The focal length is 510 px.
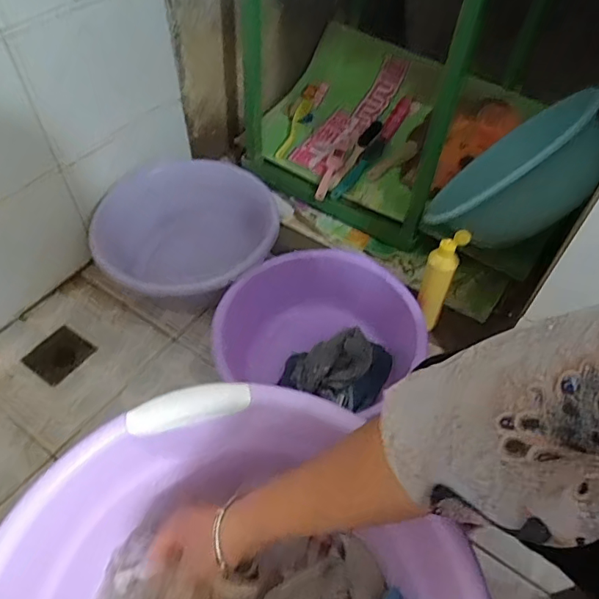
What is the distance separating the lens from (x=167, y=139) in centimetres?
119.8

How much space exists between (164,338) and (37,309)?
0.28m

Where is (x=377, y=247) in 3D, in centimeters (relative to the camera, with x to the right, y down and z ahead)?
(17.8, -11.9, 114.9)

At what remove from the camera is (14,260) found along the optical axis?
99.3 centimetres

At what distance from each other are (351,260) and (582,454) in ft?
2.28

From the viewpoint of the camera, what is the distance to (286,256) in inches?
37.81

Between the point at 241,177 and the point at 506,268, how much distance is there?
591 millimetres

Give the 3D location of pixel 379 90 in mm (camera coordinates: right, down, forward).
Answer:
(208, -540, 1313)

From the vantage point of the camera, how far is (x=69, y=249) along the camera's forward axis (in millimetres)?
1066

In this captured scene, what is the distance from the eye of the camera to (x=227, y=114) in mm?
1238

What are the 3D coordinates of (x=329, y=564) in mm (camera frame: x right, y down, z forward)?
(31, 270, 513)

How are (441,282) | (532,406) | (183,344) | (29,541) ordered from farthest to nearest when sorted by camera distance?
(183,344) → (441,282) → (29,541) → (532,406)

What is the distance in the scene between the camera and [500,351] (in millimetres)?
349

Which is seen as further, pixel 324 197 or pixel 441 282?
pixel 324 197

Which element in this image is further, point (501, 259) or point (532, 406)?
point (501, 259)

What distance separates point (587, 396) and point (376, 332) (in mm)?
761

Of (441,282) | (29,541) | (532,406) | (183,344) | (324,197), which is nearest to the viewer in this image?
(532,406)

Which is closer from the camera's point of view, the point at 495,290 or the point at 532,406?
the point at 532,406

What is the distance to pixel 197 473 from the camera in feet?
1.80

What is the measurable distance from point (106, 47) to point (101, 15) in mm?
57

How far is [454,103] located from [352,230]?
0.36 metres

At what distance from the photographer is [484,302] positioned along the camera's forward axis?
107.5 cm

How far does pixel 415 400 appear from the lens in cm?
35.5
